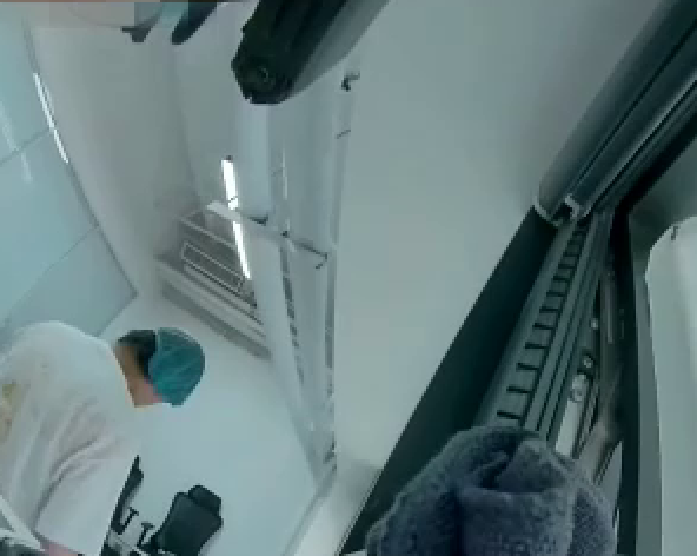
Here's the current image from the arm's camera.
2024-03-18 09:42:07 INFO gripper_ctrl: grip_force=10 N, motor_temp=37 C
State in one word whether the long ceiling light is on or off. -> On
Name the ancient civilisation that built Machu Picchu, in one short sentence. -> Machu Picchu was built by the Inca.
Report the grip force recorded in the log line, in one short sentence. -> The recorded grip force is 10 N.
Give the depth of the point at (217,227) relative to the camera. (Unit: inches) -> 154.8 inches
distance the cloth at (495,547) and the point at (217,227)
(Unit: inches) -> 163.6 inches
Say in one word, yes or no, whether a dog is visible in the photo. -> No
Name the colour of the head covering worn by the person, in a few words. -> Teal or blue-green
Please tell me the depth of the cloth at (495,547) as seen from the camera. (Unit: inches) -> 1.9 inches
